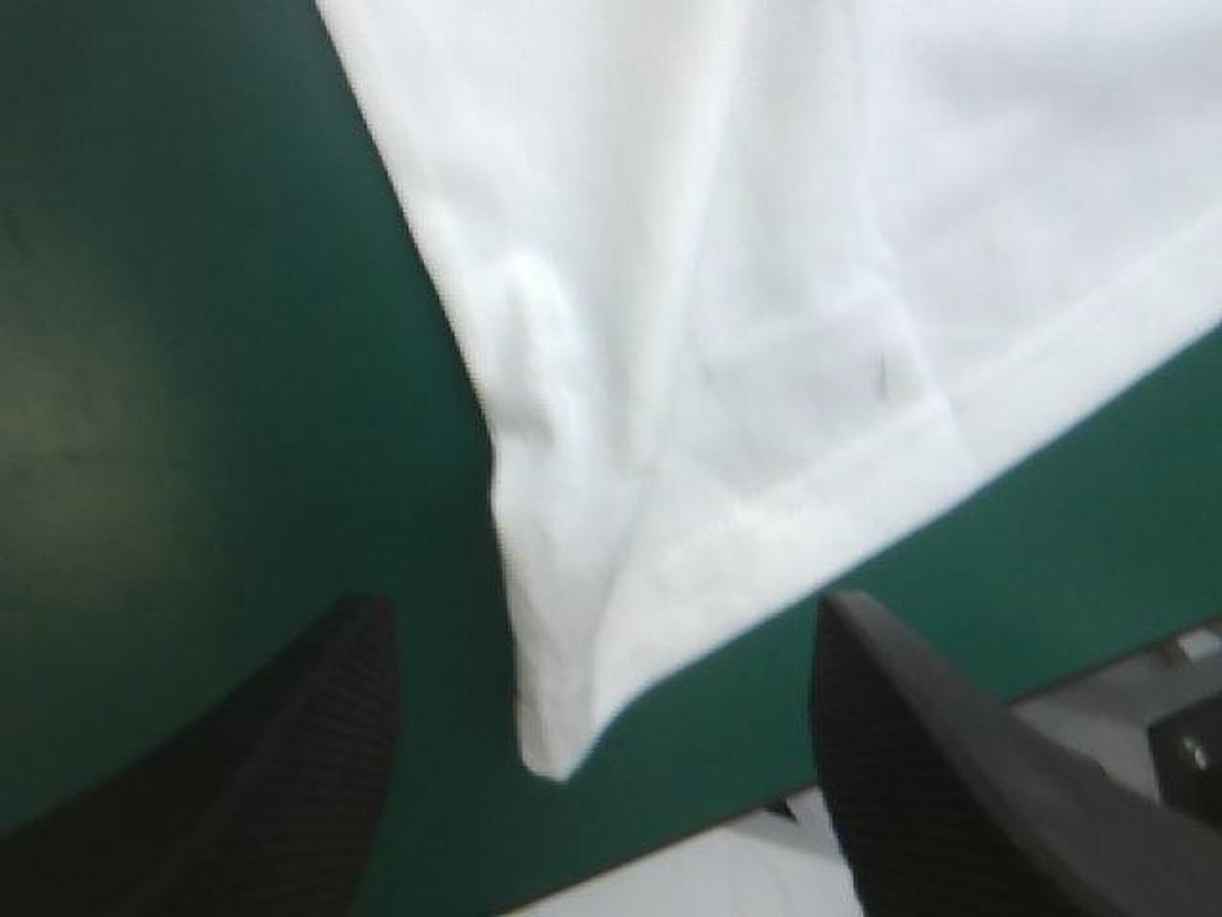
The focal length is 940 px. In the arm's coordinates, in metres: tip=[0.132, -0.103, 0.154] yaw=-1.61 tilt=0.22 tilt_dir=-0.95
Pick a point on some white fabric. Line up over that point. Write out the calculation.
White fabric: pixel (783, 266)
Going straight down, the gripper lands at: (548, 490)
Gap right in the image ≈ 0.050 m
Gap up in the image ≈ 0.042 m
Image right, in the arm's axes = (cos(yaw), sin(yaw)) = (cos(-1.61), sin(-1.61)) = (-0.039, -0.999)
Image up, in the arm's axes = (-sin(yaw), cos(yaw)) = (0.999, -0.039)
Move = gap right × image right + gap up × image up = 0.050 × (-0.039, -0.999) + 0.042 × (0.999, -0.039) = (0.040, -0.052) m
Goal = tip + move = (0.132, -0.103) + (0.040, -0.052) = (0.172, -0.155) m
Length of the move = √(0.040² + (-0.052)²) = 0.066 m
Lined up before moving (within 0.02 m)? 0.066 ≥ 0.02, so no
